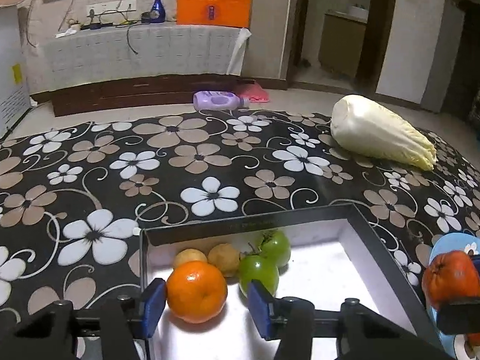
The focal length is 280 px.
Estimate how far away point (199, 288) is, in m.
0.159
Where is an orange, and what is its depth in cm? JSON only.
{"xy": [197, 291], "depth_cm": 15.8}
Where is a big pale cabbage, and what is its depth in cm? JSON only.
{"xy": [380, 137], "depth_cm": 32.3}
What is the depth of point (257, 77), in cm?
191.4
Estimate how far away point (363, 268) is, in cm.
20.3
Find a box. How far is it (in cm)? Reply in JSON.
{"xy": [373, 254], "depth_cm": 19.1}
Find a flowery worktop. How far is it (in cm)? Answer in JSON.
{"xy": [96, 180], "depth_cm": 29.0}
